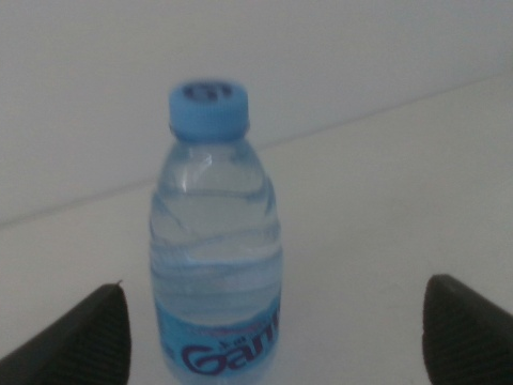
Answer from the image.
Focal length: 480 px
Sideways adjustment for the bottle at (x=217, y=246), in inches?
left: 0.9 inches
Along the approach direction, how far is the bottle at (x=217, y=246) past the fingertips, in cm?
roughly 8.5 centimeters
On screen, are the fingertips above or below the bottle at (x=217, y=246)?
below
